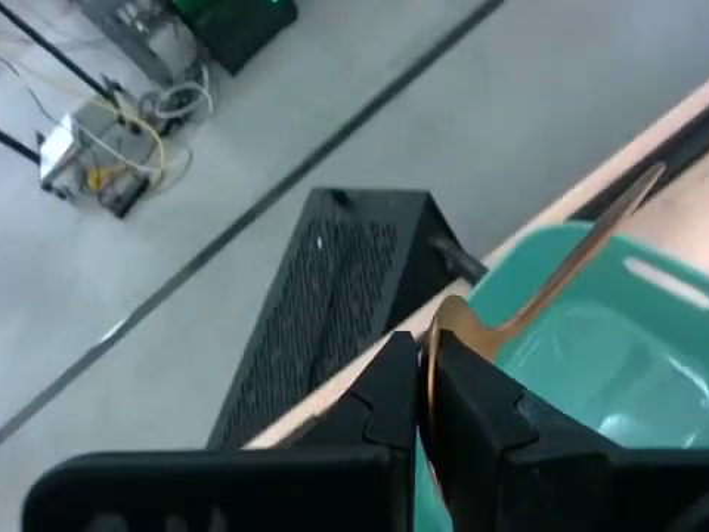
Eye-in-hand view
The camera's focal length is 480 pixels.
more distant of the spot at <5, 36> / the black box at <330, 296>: the spot at <5, 36>
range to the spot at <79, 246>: 2.30 meters
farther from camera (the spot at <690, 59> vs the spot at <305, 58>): the spot at <305, 58>
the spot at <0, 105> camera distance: 3.12 meters
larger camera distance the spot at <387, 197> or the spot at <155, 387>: the spot at <155, 387>
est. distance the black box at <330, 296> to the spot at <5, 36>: 3.15 meters
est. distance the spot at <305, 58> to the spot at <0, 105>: 2.26 meters
